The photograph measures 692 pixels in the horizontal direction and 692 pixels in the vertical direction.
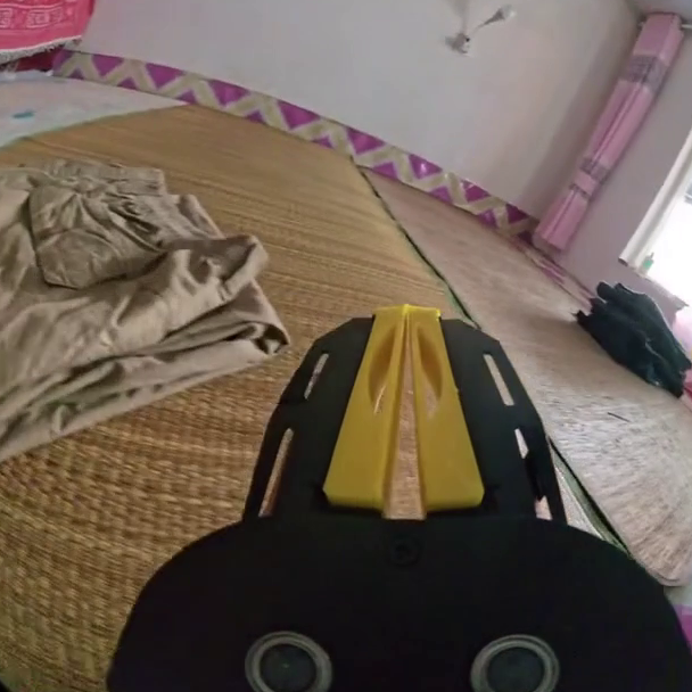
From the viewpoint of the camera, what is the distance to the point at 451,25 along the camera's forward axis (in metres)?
1.622

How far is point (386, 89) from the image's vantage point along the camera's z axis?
2.015 m

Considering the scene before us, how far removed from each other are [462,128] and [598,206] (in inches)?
61.50

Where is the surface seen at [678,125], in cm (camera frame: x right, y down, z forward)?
(292.3, -195.2, 133.4)

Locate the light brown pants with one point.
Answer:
(56, 295)

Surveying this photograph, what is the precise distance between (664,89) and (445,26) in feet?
7.707

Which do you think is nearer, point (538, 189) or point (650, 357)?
point (650, 357)

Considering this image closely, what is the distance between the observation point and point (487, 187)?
2.651 meters

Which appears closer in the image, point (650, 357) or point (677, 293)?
point (650, 357)

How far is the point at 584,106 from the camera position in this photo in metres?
2.005

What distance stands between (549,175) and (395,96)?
6.040ft

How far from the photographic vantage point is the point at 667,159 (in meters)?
1.525

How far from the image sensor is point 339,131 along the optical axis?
223.3cm

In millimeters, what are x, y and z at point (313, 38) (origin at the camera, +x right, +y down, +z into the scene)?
(-385, -2223, 1690)

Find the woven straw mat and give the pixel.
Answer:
(340, 227)

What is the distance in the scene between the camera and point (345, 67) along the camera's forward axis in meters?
1.879

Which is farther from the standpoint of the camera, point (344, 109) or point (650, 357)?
point (344, 109)

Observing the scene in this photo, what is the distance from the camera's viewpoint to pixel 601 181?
7.055 feet

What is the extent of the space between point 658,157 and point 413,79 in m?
2.389
